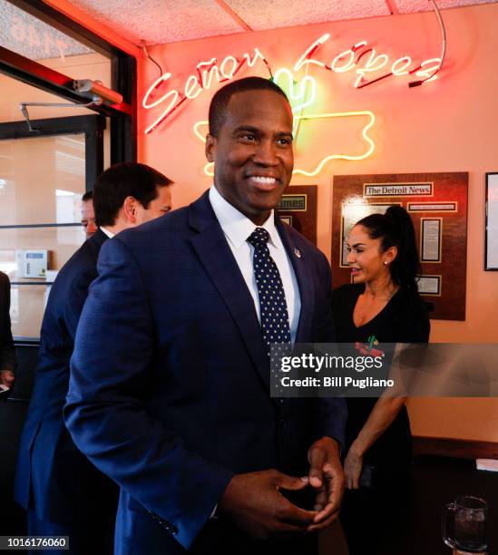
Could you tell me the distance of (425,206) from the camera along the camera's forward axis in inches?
124

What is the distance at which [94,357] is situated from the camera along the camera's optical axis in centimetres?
98

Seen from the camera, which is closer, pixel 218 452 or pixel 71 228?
pixel 218 452

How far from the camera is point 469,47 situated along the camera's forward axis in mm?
3045

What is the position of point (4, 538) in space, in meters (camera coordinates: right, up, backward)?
(-1.21, -1.28, -2.55)

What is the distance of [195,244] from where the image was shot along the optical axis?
3.65 feet

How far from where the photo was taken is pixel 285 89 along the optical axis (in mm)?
3385

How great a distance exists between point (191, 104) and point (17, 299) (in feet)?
6.02

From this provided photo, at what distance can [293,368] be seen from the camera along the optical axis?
46.0 inches

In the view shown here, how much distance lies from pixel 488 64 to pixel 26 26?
8.91 ft

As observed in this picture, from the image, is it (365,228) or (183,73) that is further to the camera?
(183,73)

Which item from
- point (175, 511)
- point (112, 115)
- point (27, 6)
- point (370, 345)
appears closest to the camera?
point (175, 511)

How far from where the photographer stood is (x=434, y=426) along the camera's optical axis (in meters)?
3.13

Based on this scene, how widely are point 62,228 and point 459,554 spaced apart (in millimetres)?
3186

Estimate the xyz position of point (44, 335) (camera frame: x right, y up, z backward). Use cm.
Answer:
(-75, -21, -190)

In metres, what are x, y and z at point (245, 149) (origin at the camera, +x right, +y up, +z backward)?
(-0.01, 0.29, -1.19)

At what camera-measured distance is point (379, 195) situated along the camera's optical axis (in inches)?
127

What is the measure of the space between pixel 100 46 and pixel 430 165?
227 centimetres

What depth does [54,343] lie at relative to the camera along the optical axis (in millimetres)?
1854

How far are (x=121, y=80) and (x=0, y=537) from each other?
115 inches

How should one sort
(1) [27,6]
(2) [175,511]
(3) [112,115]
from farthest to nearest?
1. (3) [112,115]
2. (1) [27,6]
3. (2) [175,511]

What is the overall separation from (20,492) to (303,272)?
142cm

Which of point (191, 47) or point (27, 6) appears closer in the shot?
point (27, 6)
